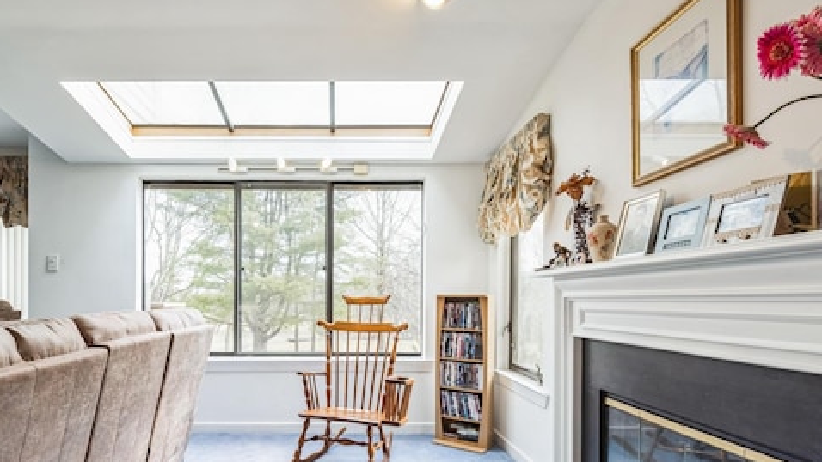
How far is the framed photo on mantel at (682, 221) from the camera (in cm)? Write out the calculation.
Edges: (708, 196), (655, 252)
True span ≈ 24.6 cm
Span in pixels = √((708 - 655)² + (252 - 196)²) = 77 px
Focal length ≈ 490 px
Depth = focal length · true span / span in pixels = 490 · 24.6 / 77 = 156.5 cm
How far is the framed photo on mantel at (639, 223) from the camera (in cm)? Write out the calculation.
Edges: (664, 191), (614, 256)
True span ≈ 30.2 cm
Span in pixels = √((664 - 614)² + (256 - 191)²) = 82 px
Depth = focal length · true span / span in pixels = 490 · 30.2 / 82 = 180.5 cm
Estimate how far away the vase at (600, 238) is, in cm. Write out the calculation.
Edges: (604, 213), (597, 262)
True span ≈ 19.9 cm
Span in pixels = √((604 - 597)² + (262 - 213)²) = 49 px
Depth = focal length · true span / span in pixels = 490 · 19.9 / 49 = 199.0 cm
